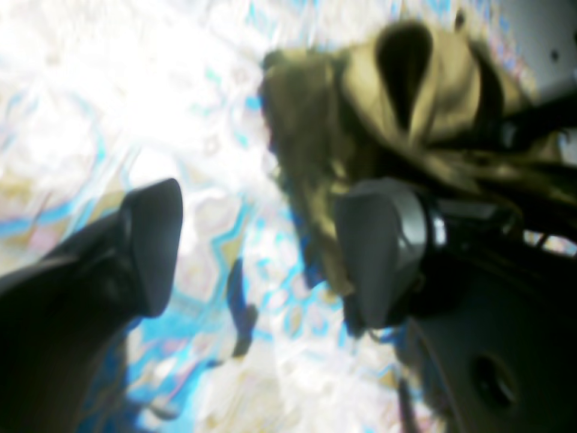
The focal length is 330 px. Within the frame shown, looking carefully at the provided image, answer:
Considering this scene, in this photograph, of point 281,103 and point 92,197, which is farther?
point 281,103

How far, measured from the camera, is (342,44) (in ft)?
0.999

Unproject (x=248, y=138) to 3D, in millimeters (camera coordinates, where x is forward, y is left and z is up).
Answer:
(220, 27, 52)

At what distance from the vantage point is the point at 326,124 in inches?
8.88

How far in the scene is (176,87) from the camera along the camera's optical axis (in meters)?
0.205

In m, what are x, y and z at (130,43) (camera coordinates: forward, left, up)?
(0.196, 0.096, 0.105)

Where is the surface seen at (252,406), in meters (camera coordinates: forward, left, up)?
(0.176, 0.020, -0.104)

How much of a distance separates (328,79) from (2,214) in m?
0.201

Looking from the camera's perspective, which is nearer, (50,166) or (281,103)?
(50,166)

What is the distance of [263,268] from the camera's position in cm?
20.0

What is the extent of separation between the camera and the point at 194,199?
7.49 inches

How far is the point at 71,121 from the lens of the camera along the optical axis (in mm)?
166

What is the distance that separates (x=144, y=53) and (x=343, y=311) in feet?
0.681

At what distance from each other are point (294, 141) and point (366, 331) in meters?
0.139

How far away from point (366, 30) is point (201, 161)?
9.36 inches

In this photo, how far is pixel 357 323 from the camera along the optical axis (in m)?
0.222

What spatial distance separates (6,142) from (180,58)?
0.112 metres

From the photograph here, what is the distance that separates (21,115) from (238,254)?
5.11 inches

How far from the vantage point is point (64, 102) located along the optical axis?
0.547 ft

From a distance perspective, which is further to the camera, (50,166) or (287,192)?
(287,192)

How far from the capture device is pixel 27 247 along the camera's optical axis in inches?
5.61
